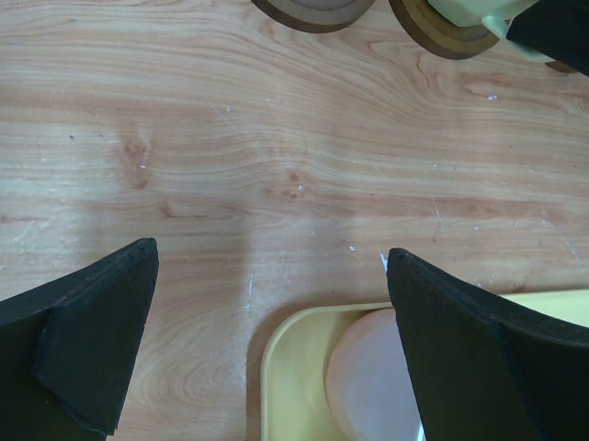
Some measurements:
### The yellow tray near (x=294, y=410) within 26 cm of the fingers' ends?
yes

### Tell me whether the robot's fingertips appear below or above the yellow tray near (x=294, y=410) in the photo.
above

